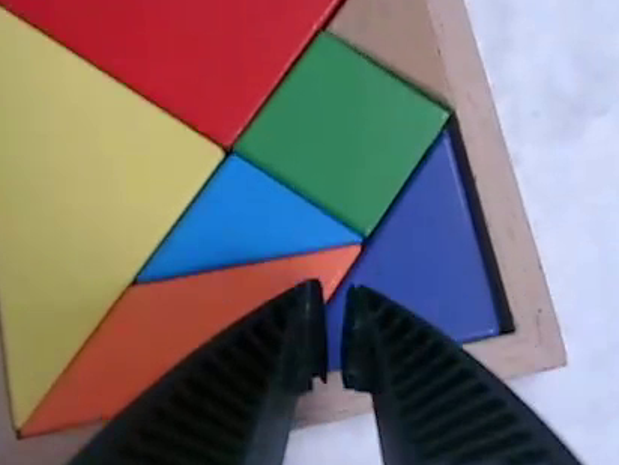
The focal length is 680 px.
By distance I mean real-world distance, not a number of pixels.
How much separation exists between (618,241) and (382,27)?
74 mm

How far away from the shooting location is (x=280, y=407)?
0.353 feet

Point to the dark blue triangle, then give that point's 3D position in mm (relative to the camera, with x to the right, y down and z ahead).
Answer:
(425, 243), at (25, 2, 143)

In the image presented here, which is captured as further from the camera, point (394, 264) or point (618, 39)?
point (618, 39)

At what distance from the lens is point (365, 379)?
0.386ft

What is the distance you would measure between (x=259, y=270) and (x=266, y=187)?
0.058ft

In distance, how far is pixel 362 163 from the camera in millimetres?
146

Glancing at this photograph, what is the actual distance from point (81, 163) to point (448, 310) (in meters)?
0.083

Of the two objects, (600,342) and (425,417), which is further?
(600,342)

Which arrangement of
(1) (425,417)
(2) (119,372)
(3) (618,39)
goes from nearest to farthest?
1. (1) (425,417)
2. (2) (119,372)
3. (3) (618,39)

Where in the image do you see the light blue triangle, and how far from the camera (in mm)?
[248,220], 143 mm

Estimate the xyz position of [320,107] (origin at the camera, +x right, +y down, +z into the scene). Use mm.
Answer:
(2, -27, 149)

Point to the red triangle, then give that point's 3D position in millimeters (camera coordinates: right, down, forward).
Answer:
[187, 18], at (-27, -48, 156)

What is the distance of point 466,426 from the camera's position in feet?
0.303

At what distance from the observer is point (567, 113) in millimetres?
161

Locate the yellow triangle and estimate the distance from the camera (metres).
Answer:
(68,169), 0.148 metres

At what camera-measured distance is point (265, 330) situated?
11.6 centimetres

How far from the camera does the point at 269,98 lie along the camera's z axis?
150 mm

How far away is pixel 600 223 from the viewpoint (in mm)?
153

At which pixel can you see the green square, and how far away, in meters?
(337, 128), 0.148 meters

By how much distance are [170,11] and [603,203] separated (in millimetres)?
109

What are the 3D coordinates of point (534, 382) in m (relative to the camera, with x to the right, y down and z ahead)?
(0.049, 0.033, 0.144)
